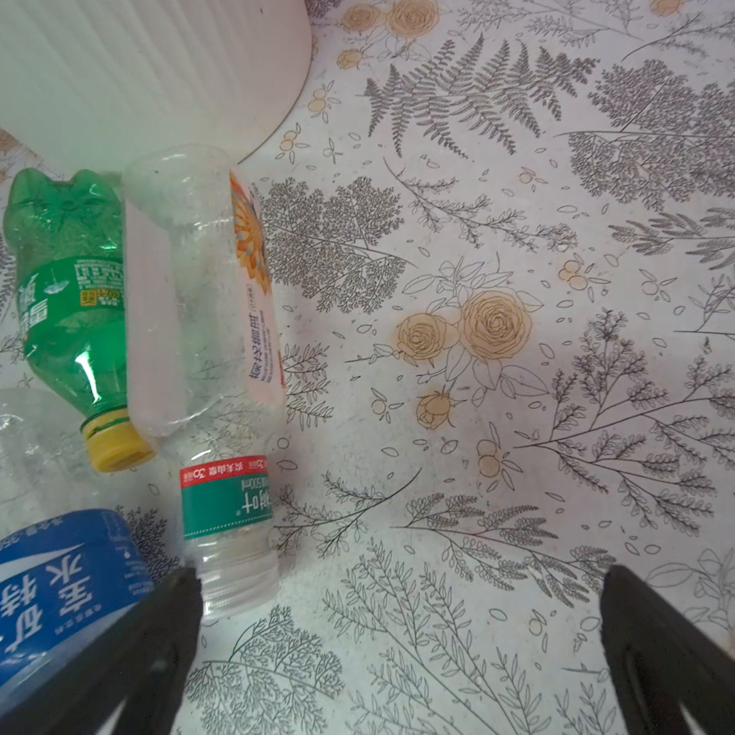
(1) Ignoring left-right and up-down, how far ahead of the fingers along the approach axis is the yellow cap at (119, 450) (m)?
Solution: Roughly 0.093 m ahead of the tips.
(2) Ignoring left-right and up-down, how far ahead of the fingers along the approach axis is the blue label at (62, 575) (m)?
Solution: Roughly 0.049 m ahead of the tips.
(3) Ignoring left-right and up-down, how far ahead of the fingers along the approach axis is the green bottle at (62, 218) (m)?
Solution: Roughly 0.165 m ahead of the tips.
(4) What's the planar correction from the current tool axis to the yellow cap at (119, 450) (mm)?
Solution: Aligning the claw with the yellow cap at (119, 450) in the gripper's frame takes 129 mm to the left and 35 mm down.
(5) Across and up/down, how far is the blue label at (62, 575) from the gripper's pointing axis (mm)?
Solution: It's 132 mm to the left and 58 mm down in the gripper's frame.
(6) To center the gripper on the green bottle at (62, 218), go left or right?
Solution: Going by the photo, left.
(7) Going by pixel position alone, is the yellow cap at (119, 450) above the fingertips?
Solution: Yes.
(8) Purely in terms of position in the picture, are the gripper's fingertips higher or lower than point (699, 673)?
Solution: The gripper's fingertips are higher in the picture.
